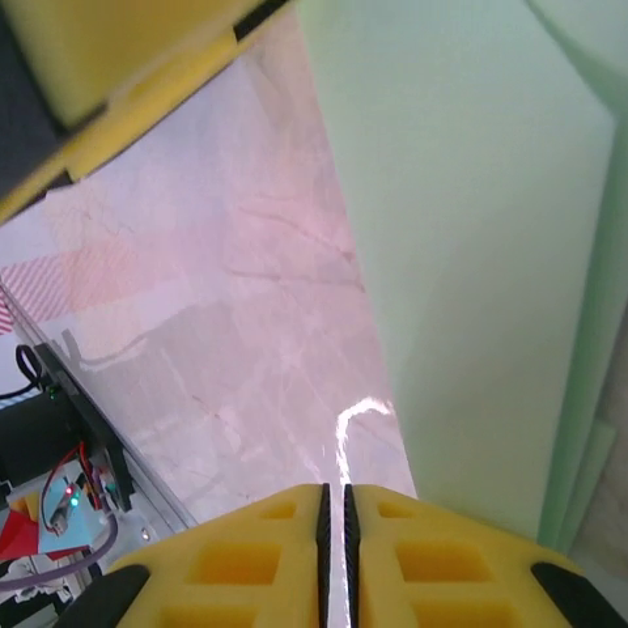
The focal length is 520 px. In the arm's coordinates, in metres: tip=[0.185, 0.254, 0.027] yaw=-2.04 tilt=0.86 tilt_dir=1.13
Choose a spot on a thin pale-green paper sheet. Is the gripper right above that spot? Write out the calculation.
Thin pale-green paper sheet: at (470, 136)
Where the gripper would land: (409, 459)
Gap right in the image ~ 0.007 m
Gap up in the image ~ 0.063 m
Image right, in the arm's axes = (cos(yaw), sin(yaw)) = (cos(-2.04), sin(-2.04)) = (-0.452, -0.892)
Image up, in the arm's axes = (-sin(yaw), cos(yaw)) = (0.892, -0.452)
Move = gap right * image right + gap up * image up = 0.007 * (-0.452, -0.892) + 0.063 * (0.892, -0.452) = (0.053, -0.035) m
Target = tip + move = (0.185, 0.254) + (0.053, -0.035) = (0.238, 0.219) m
Length of the move = sqrt(0.053**2 + (-0.035)**2) = 0.064 m
Lined up (within 0.02 m)? 0.064 >= 0.02, so no
